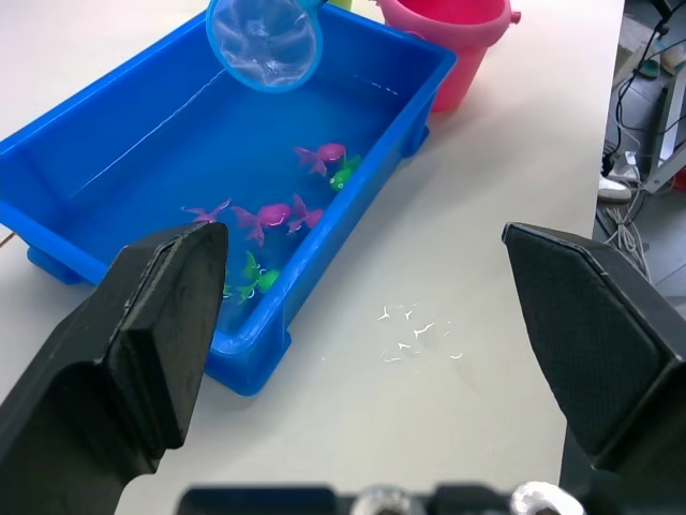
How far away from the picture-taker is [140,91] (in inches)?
11.67

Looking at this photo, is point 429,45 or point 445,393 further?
point 429,45

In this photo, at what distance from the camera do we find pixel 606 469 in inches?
2.65

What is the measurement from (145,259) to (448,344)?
250 millimetres

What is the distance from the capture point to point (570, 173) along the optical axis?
1.326 ft

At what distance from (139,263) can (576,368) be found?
76mm

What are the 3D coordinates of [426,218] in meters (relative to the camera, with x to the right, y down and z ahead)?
(0.069, -0.022, 0.347)

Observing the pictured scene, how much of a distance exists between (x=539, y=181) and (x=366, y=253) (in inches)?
7.56

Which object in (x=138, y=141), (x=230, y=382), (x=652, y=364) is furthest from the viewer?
(x=138, y=141)

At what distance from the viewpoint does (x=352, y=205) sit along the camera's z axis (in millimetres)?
264

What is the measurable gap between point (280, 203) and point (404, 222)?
10.0 cm

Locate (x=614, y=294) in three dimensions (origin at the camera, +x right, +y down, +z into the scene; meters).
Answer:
(0.042, 0.008, 0.064)

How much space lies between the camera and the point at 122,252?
7.0cm

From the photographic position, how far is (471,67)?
38.4 centimetres

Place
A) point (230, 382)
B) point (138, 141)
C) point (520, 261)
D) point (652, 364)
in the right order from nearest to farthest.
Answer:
1. point (652, 364)
2. point (520, 261)
3. point (230, 382)
4. point (138, 141)

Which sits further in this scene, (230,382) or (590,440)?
(230,382)

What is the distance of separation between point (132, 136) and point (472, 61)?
0.954 ft

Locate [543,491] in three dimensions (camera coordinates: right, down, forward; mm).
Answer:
(25, 31, 52)

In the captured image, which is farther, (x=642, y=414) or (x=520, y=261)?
(x=520, y=261)

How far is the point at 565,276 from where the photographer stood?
0.075 m

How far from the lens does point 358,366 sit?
0.270m

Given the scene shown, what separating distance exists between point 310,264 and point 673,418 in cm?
19.2

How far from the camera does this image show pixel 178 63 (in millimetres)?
315
